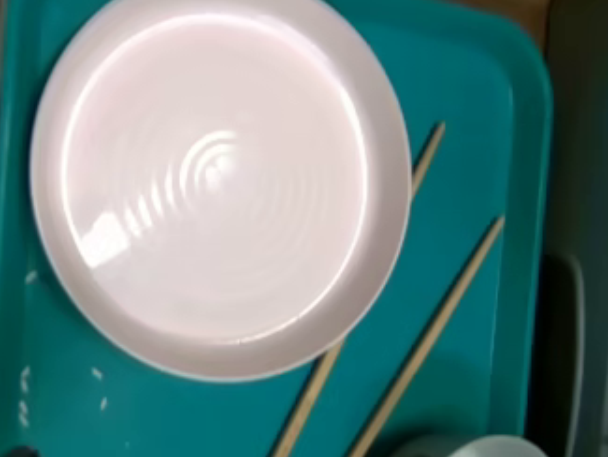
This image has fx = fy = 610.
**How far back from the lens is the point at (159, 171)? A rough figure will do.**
Looks like 28 centimeters.

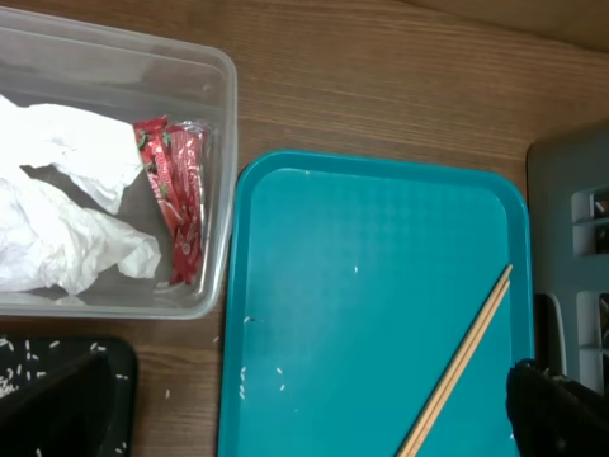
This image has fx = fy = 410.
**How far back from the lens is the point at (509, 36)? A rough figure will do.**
Looks like 47 centimeters.

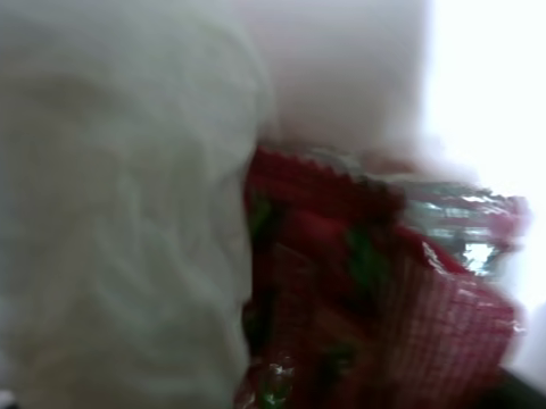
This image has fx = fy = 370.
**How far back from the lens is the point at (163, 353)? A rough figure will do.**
Looks like 8 centimeters.

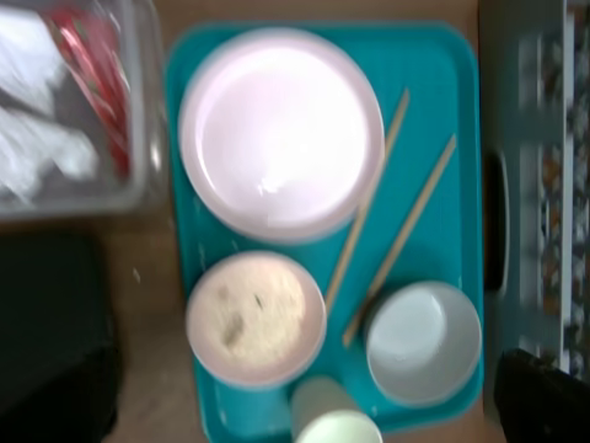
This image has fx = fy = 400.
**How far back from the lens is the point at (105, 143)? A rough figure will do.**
Looks like 34 centimeters.

